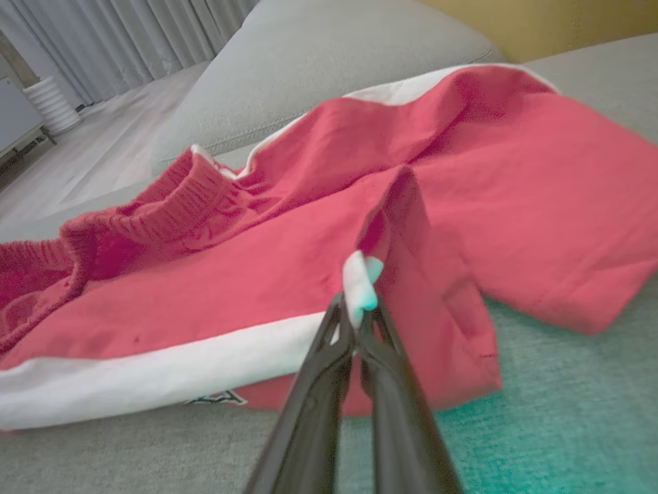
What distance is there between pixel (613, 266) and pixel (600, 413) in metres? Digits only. 0.042
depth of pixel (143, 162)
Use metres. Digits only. 1.639
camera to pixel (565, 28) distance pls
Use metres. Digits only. 0.389
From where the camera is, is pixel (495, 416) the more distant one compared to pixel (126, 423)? no
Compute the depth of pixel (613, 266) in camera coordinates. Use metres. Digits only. 0.093
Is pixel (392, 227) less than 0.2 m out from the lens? yes
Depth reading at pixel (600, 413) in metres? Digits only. 0.082
